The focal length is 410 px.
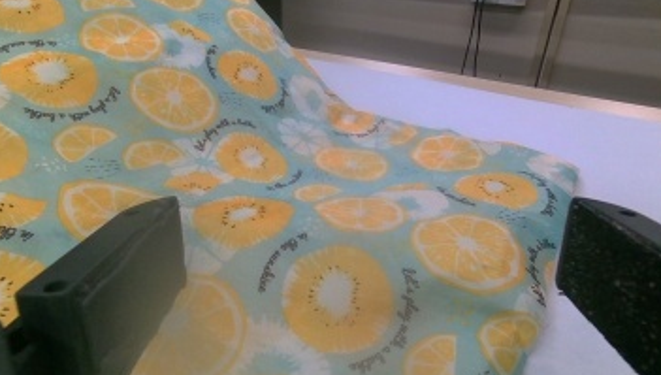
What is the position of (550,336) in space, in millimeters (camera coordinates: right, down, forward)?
(89, 60, 164)

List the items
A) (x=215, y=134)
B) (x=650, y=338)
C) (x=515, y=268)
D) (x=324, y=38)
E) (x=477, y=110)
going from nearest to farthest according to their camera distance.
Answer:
(x=650, y=338) → (x=515, y=268) → (x=215, y=134) → (x=477, y=110) → (x=324, y=38)

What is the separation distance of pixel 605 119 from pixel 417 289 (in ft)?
0.913

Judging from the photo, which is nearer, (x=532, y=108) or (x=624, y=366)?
(x=624, y=366)

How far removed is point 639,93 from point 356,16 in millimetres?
994

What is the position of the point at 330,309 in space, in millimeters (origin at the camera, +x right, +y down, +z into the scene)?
(0, 53, 176)

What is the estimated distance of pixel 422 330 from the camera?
0.554 feet

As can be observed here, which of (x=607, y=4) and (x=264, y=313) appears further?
(x=607, y=4)

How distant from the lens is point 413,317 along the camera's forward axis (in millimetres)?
175

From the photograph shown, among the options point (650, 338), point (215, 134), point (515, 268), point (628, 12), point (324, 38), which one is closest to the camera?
point (650, 338)

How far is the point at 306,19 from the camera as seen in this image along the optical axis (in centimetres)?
170.9

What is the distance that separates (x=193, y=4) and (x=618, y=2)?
53.94 inches

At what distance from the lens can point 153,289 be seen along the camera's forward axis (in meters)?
0.078

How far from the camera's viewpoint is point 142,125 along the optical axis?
8.99 inches

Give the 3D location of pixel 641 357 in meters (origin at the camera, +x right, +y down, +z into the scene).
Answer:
(0.054, 0.030, 0.071)

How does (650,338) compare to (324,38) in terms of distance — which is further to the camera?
(324,38)

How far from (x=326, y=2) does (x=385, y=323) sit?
5.454 ft

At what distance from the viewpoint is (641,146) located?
12.10 inches

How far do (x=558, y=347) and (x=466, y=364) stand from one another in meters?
0.039

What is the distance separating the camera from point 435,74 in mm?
522

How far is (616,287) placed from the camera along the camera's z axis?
0.075m

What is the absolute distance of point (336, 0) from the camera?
1.604 metres

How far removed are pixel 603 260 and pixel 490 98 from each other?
1.085ft
